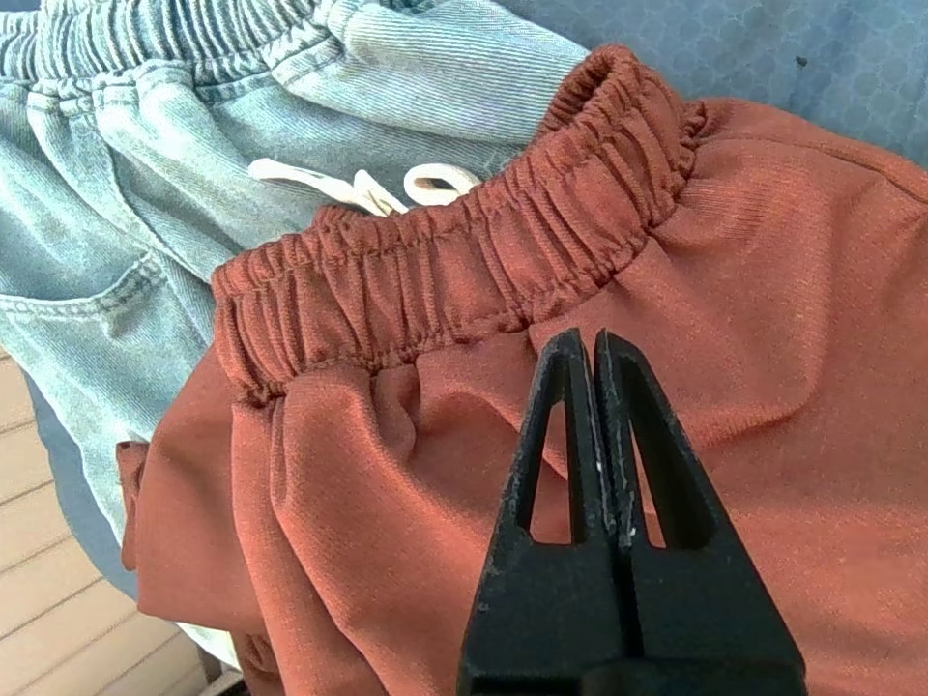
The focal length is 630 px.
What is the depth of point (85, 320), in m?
0.285
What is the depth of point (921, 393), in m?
0.155
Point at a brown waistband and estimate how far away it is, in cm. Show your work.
Location: (370, 291)
Opposite edges: (233, 379), (702, 110)
Size in the image = sqrt((702 - 233)^2 + (379 - 110)^2) = 541 px
Actual size ≈ 14.3 cm
Distance = focal length * actual size / size in the image = 630 * 14.3 / 541 = 16.7 cm
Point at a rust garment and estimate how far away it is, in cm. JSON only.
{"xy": [904, 368], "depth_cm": 15.6}
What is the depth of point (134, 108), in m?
0.226
